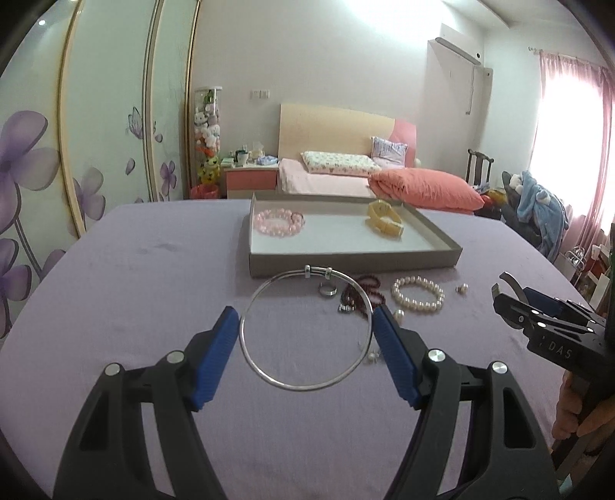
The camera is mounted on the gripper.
**Which object, the loose pearl near column 461, row 287 or the surface at column 263, row 409, has more distance to the camera?**
loose pearl near column 461, row 287

**Which object, the grey tray near column 353, row 264 or the surface at column 281, row 400, has more distance to the camera?**
grey tray near column 353, row 264

**Which object, the surface at column 351, row 219 or the surface at column 201, row 61, has more distance to the camera?**
surface at column 201, row 61

**Which object, the surface at column 479, row 309 or the bed near column 346, row 173, has more distance to the camera?**
bed near column 346, row 173

